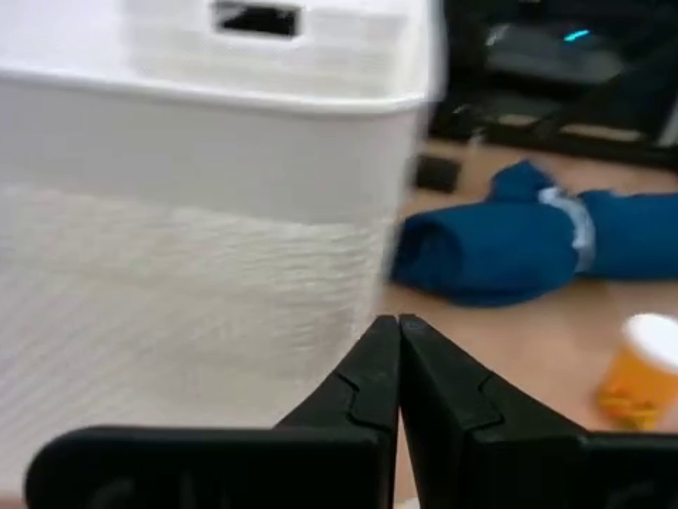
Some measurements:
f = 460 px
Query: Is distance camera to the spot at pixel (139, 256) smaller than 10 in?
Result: yes
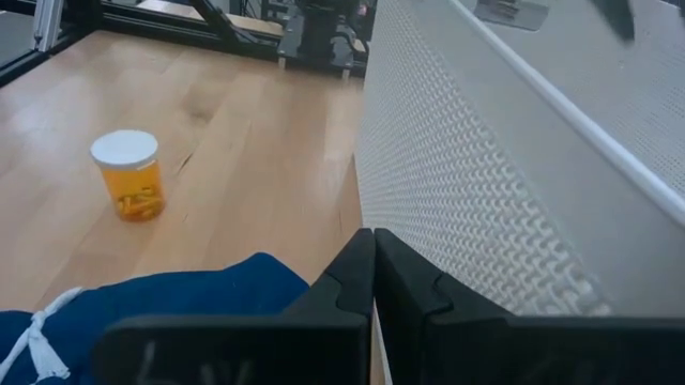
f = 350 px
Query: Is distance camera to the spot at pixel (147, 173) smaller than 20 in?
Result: yes
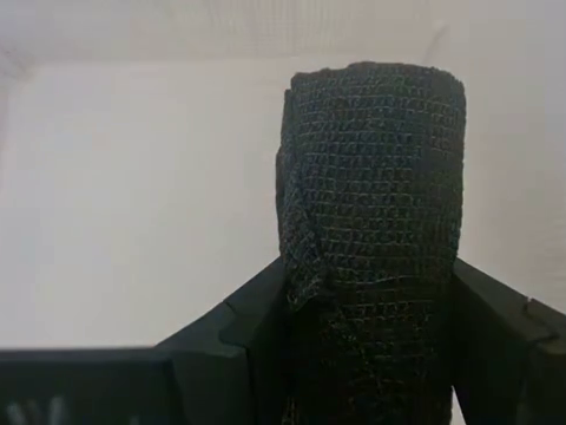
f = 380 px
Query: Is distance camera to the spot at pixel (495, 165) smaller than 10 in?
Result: yes
